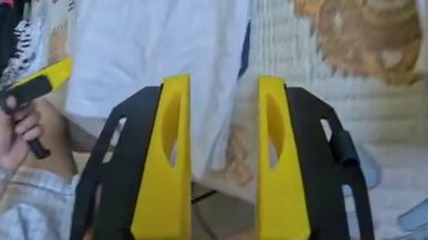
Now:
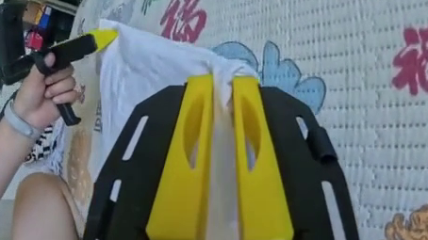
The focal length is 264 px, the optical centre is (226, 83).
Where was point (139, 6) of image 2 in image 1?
out of view
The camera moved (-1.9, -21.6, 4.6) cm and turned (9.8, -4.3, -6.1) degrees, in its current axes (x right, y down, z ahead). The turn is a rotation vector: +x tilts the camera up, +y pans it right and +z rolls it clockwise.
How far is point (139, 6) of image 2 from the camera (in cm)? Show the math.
In image 1: out of view, so can't triangulate
Depth by eye: about 51.6 cm
